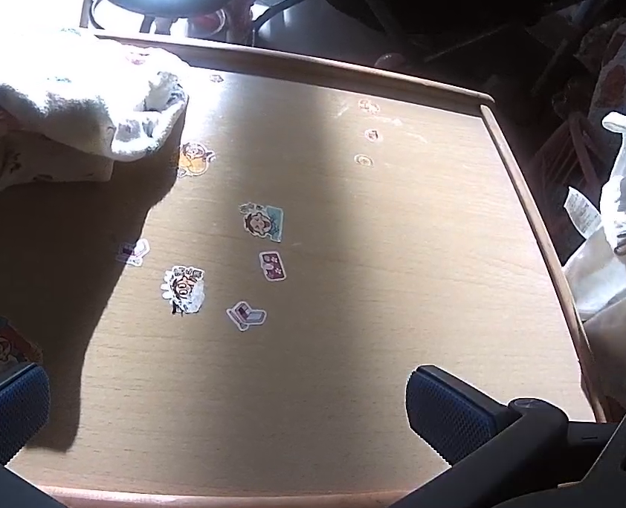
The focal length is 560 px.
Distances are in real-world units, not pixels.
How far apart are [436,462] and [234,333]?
137mm

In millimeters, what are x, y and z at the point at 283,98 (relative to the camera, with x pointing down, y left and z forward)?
(-128, 22, 446)

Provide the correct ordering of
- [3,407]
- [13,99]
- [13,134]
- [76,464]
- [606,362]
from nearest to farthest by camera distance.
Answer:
[3,407] → [76,464] → [13,99] → [13,134] → [606,362]

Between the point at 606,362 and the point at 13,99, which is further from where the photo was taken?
the point at 606,362

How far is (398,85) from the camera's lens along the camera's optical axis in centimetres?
50.3

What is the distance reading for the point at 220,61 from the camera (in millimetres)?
454

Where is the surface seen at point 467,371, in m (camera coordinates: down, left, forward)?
(0.074, -0.099, 0.340)

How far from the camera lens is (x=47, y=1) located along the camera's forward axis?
1.198 meters

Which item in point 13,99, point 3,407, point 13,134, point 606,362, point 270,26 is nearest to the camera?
point 3,407

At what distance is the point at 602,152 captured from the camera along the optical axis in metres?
1.033

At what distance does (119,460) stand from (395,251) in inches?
8.91

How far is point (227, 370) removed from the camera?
0.961 ft

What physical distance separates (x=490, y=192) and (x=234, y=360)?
0.272 m

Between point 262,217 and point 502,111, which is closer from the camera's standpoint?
point 262,217

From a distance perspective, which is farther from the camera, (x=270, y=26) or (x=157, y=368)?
(x=270, y=26)

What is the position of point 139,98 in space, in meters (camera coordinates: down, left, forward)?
(-0.106, 0.115, 0.353)

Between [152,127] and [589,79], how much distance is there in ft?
3.919

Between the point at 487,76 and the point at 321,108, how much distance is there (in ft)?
3.876

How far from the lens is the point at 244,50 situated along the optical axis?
1.502ft

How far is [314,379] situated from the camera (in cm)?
30.5

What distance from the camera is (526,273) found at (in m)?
0.411

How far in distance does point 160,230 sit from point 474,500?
0.955 ft

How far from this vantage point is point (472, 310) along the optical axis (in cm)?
37.2
